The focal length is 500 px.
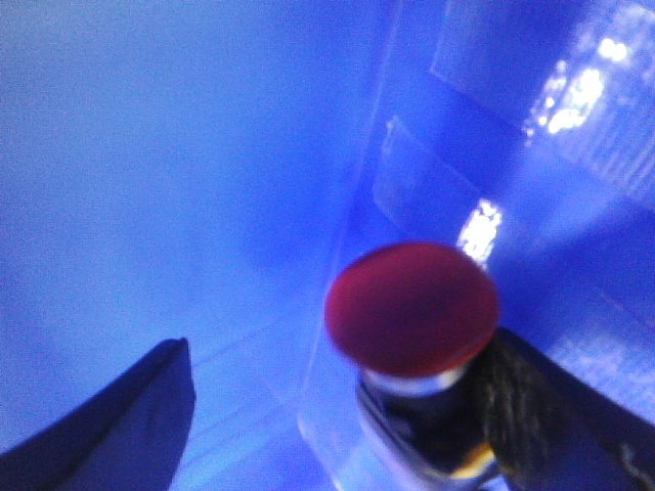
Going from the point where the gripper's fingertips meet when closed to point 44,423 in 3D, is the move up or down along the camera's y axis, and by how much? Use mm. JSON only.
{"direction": "down", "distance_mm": 24}

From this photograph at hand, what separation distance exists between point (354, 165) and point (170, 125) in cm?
6.4

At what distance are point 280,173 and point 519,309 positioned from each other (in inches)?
2.83

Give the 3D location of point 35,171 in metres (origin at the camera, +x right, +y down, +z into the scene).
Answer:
(-0.054, -0.012, 0.095)

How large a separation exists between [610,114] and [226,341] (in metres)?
0.139

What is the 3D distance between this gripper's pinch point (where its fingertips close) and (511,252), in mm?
52

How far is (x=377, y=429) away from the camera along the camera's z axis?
0.392 ft

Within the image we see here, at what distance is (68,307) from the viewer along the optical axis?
123mm

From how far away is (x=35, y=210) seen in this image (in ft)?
0.329

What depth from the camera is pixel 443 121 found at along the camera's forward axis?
0.128 meters

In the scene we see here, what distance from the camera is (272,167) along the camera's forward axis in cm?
13.3

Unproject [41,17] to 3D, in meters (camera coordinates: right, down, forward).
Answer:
(-0.044, -0.033, 0.078)

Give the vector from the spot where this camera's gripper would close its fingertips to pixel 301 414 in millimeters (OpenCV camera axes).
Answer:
(-16, 70, 168)

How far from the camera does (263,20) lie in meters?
0.102

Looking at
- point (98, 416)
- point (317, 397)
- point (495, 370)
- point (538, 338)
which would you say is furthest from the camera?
point (317, 397)

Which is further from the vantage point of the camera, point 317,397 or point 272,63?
point 317,397

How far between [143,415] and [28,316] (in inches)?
1.88

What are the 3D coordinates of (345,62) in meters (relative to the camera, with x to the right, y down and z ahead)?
(0.005, -0.041, 0.123)

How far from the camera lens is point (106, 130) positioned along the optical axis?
0.098 m

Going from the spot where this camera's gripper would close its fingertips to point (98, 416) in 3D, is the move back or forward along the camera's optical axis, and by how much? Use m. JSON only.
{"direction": "back", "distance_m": 0.035}

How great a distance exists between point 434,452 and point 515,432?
2.3 centimetres

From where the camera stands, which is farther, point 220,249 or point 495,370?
point 220,249

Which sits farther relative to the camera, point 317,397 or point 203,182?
point 317,397

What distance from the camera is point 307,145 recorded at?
135 mm

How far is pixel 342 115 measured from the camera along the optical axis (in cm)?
13.5

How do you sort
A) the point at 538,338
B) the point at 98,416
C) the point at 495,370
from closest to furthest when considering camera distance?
the point at 98,416
the point at 495,370
the point at 538,338

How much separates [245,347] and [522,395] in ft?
0.406
